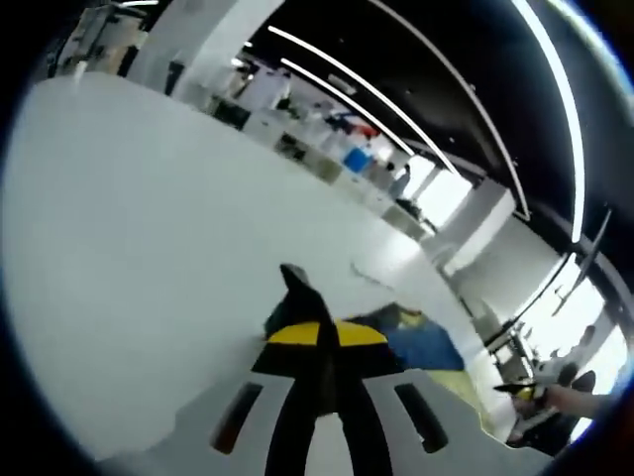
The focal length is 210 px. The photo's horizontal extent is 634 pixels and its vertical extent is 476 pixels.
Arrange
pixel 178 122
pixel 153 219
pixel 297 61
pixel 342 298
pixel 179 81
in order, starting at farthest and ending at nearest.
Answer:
pixel 297 61, pixel 179 81, pixel 178 122, pixel 342 298, pixel 153 219

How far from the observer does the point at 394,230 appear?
3.751 ft

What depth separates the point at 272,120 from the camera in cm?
187.7

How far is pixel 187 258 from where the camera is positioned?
222 mm

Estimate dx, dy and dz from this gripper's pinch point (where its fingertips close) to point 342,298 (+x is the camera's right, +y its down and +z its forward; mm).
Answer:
(32, 65, 236)

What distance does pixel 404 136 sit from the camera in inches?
219.47

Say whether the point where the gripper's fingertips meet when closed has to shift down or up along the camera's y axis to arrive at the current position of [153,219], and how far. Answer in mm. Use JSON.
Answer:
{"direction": "up", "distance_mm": 69}

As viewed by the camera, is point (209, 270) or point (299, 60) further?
point (299, 60)

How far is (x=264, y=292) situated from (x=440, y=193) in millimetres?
5832

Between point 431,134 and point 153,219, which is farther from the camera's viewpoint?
point 431,134

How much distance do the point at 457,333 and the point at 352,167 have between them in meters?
2.139

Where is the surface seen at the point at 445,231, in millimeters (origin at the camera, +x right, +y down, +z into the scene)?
(2710, -43, 4241)

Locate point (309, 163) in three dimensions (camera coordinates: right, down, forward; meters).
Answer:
(-0.344, -1.498, 4.325)

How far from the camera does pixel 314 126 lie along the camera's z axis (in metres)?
2.004

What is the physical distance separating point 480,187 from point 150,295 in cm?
525.4

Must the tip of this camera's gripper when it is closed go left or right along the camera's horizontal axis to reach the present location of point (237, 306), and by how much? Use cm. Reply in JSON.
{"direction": "left", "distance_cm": 10.1}

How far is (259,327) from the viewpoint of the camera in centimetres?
21.7

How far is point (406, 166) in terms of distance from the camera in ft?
15.513

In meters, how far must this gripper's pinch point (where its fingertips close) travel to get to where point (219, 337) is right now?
0.129

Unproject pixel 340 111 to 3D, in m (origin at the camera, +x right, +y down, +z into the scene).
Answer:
(0.433, -3.615, 5.520)

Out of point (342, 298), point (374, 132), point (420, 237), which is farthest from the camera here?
point (374, 132)

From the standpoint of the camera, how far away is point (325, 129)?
80.92 inches

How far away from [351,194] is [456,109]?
8.308 feet

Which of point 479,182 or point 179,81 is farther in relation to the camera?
point 479,182

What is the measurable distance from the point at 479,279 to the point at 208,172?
5.026 meters

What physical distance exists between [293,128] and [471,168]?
4.330 metres

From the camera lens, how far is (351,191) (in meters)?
2.358
